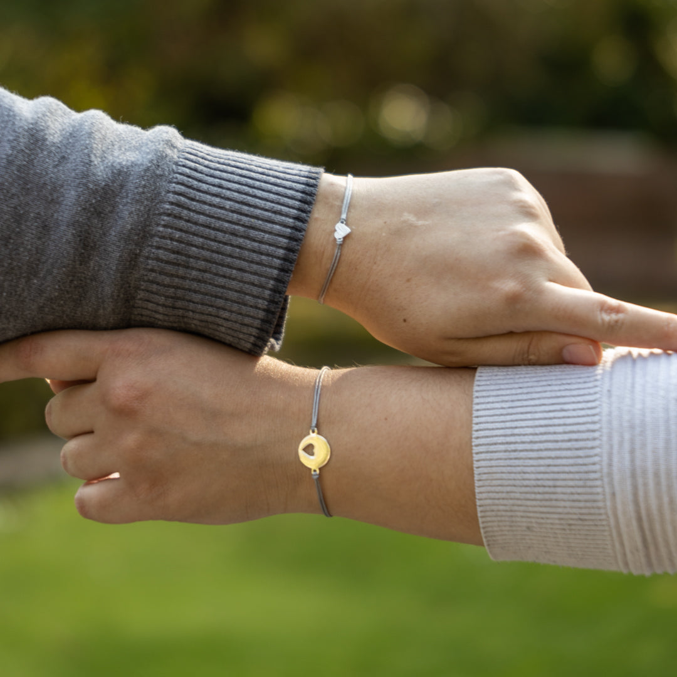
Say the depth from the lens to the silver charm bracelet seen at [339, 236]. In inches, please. 18.8 inches.
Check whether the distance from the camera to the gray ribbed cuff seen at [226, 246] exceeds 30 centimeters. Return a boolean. True
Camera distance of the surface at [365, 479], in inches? 18.7 inches.
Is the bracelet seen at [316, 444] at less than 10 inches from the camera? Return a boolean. False
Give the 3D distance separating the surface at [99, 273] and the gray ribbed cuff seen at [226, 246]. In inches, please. 1.9 inches.
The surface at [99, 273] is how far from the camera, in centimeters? 46.2 centimeters.
